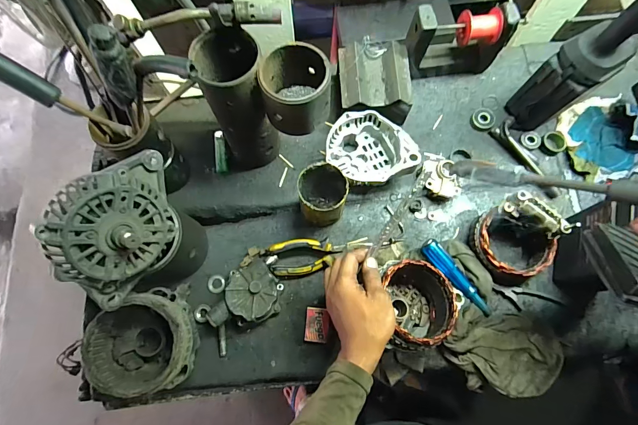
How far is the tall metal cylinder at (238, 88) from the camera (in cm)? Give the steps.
Opposite edges: (214, 26), (264, 166)
True span ≈ 22.9 cm
Apparent span = √((264 - 214)² + (166 - 26)²) = 149 px
Focal length ≈ 340 px
Distance = focal length × true span / apparent span = 340 × 22.9 / 149 = 52.3 cm
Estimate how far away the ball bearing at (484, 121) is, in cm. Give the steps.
Opposite edges: (470, 119), (495, 119)
True span ≈ 4.7 cm
Apparent span = 495 - 470 = 25 px
Distance = focal length × true span / apparent span = 340 × 4.7 / 25 = 63.9 cm
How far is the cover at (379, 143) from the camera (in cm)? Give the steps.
Opposite edges: (325, 153), (421, 153)
True span ≈ 16.5 cm
Apparent span = 421 - 325 = 96 px
Distance = focal length × true span / apparent span = 340 × 16.5 / 96 = 58.4 cm
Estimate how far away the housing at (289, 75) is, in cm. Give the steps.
Opposite edges: (296, 42), (296, 136)
True span ≈ 12.2 cm
Apparent span = 136 - 42 = 94 px
Distance = focal length × true span / apparent span = 340 × 12.2 / 94 = 44.1 cm
